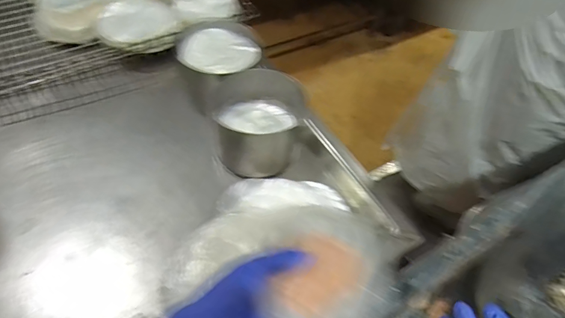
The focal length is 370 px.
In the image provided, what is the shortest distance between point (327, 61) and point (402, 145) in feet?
3.761

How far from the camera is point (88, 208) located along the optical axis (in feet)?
1.768

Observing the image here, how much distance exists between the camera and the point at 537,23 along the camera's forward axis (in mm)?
638

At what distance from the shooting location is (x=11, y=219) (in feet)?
1.700

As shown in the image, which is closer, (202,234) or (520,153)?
(202,234)

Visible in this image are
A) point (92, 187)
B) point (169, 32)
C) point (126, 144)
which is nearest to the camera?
point (92, 187)

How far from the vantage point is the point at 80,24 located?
2.448 feet

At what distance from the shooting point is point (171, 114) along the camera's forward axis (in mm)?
661

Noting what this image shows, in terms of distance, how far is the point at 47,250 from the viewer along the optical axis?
0.492m

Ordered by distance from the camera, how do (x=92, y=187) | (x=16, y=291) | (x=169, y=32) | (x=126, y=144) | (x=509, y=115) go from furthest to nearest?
(x=509, y=115), (x=169, y=32), (x=126, y=144), (x=92, y=187), (x=16, y=291)

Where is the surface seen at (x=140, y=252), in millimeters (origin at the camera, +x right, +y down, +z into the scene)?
(-194, 128, 503)

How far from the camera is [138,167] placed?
599 millimetres

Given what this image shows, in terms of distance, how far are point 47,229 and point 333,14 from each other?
1945 millimetres

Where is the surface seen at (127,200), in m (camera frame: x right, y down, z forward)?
(-0.235, 0.063, 0.556)

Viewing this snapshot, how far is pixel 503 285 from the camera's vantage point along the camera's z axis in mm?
601

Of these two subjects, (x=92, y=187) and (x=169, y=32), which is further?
(x=169, y=32)

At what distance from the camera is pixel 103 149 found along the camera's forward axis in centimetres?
61.4

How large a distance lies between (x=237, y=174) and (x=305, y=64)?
5.117 ft

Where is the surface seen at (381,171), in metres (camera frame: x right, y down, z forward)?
(0.336, 0.041, 1.274)

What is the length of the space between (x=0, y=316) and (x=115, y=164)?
0.817 feet

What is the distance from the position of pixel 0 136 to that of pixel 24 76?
0.119 m

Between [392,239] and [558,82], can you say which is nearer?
[392,239]

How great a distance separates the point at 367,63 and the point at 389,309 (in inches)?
71.81
